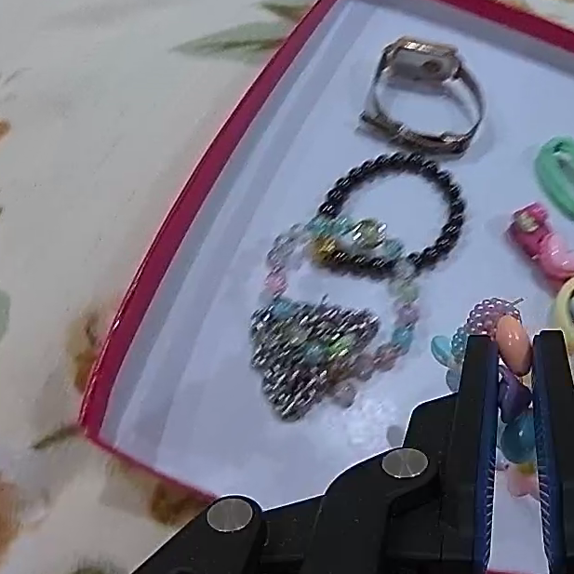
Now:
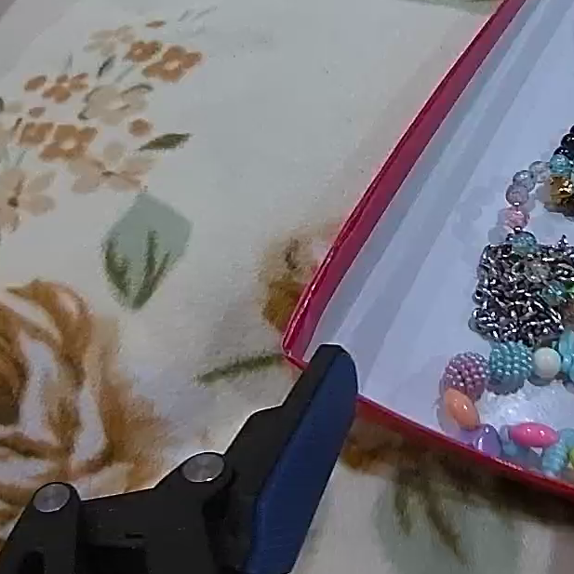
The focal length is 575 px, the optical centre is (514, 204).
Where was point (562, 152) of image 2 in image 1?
[325, 208]
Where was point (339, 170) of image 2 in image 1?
[128, 240]
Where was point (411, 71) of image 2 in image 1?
[192, 131]
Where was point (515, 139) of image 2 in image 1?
[285, 196]
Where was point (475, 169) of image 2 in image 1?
[244, 234]
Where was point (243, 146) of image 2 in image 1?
[47, 219]
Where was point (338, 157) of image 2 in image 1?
[127, 227]
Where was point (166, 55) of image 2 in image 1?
out of view
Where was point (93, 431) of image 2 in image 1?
out of view
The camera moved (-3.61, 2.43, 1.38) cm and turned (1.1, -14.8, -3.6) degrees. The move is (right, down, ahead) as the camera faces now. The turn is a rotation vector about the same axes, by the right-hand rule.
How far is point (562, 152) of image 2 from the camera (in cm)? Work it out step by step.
Match in image 1: (325, 208)
Lens distortion: too large to triangulate
Depth ≈ 22.7 cm
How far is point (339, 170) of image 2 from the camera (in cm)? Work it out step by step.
Match in image 1: (128, 240)
Lens distortion: too large to triangulate
Depth ≈ 22.2 cm
